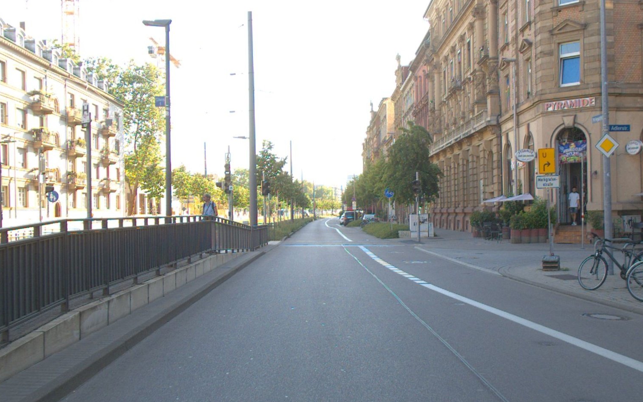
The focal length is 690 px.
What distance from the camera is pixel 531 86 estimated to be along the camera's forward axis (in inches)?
1312

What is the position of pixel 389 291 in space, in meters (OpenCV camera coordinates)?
(1.32, 1.68, 13.33)

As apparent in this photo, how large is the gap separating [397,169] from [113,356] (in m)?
41.0

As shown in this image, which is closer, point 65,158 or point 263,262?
point 263,262

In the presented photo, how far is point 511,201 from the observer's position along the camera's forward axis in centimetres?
3493

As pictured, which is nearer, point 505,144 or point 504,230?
point 504,230

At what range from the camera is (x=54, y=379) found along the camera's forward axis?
19.1ft

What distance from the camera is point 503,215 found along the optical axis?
116 feet

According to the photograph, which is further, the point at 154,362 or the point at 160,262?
the point at 160,262

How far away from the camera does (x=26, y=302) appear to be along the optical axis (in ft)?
21.2

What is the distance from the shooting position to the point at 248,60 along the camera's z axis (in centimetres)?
3000

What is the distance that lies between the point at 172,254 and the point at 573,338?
741 cm

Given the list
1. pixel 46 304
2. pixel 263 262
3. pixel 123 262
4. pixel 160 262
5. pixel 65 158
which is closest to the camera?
pixel 46 304

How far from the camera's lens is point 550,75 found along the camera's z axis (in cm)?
3126

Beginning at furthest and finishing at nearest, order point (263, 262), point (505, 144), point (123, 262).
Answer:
1. point (505, 144)
2. point (263, 262)
3. point (123, 262)

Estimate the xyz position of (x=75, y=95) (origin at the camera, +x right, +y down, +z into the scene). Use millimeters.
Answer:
(-25290, -10329, 71747)

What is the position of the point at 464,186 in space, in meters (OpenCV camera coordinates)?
(10.41, -1.04, 49.89)

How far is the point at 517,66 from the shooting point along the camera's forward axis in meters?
35.7

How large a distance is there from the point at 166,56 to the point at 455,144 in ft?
128

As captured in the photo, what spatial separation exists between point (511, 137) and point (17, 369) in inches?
1351

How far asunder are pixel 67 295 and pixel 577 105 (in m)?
27.4

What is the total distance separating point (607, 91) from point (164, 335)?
26.3m

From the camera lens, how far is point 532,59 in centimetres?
3332
